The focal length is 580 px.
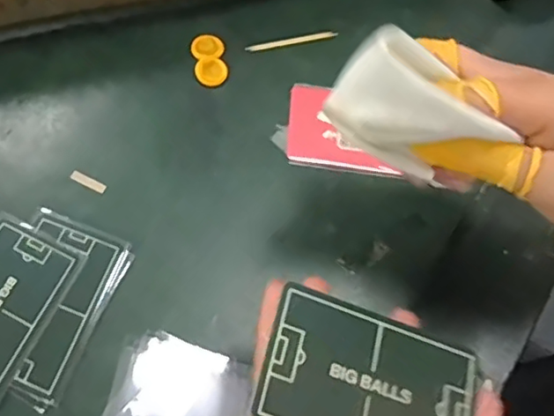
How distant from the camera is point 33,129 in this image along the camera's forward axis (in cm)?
33.7

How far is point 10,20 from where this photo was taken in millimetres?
339

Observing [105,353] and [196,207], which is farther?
[196,207]

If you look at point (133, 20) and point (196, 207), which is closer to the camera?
point (196, 207)

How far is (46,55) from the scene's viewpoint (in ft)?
1.18

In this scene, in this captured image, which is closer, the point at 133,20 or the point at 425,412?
the point at 425,412

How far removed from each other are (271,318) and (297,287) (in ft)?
0.05

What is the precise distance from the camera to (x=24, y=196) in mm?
317

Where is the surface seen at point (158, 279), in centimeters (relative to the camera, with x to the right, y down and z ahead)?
(-6.4, 3.8, 31.4)

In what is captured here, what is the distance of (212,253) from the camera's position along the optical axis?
1.075 feet

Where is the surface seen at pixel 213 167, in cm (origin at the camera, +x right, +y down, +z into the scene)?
(-3.8, -2.4, 34.7)

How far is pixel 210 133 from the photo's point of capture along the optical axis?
0.35 m

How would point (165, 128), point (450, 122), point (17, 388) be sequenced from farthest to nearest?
point (165, 128), point (17, 388), point (450, 122)

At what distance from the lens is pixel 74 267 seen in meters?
0.31

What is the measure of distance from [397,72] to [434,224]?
0.16 metres

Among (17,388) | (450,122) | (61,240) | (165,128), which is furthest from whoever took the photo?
(165,128)

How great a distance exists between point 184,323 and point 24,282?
88mm

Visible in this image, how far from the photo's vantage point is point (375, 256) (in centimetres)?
34.2

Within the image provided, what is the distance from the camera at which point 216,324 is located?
0.31 meters

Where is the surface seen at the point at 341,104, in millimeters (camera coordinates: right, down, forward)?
(25, -42, 234)

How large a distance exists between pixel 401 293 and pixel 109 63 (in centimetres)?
22.6

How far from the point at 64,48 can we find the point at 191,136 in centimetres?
10.9

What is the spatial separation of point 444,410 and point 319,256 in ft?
0.37
